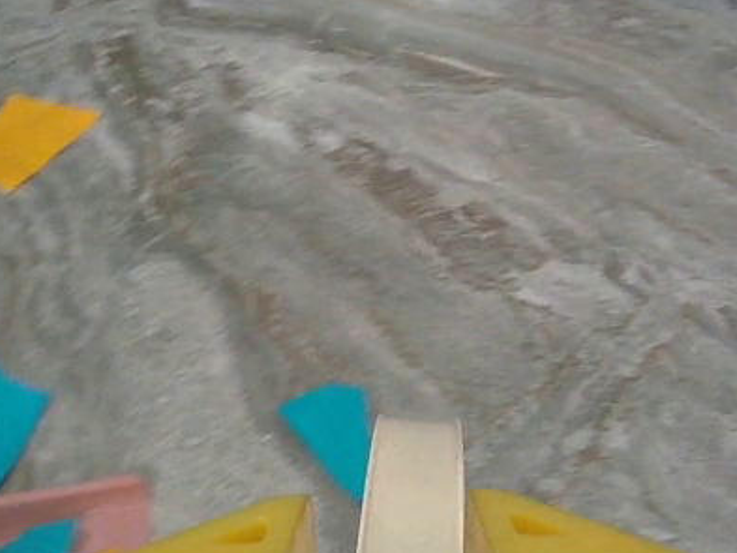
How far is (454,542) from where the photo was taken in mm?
86

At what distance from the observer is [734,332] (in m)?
0.332

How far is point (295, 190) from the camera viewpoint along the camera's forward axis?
36.8cm

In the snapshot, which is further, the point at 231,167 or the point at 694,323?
the point at 231,167

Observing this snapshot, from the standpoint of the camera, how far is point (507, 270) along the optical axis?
0.346 meters

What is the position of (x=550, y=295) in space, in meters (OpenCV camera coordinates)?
(0.085, 0.009, 0.340)

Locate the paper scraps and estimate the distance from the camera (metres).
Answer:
(29,141), 0.379 metres

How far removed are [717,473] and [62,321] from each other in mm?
285

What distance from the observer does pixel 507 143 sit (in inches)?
15.29

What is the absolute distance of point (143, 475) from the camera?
292mm

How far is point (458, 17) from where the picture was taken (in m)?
0.440

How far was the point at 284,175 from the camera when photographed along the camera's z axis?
0.372 metres

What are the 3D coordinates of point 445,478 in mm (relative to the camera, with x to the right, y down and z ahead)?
(10, 25, 92)

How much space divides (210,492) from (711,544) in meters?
0.196

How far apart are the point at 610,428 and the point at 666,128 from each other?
183 mm

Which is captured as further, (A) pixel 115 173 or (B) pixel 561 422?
(A) pixel 115 173

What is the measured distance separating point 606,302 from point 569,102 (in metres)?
0.129

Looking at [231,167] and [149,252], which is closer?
[149,252]
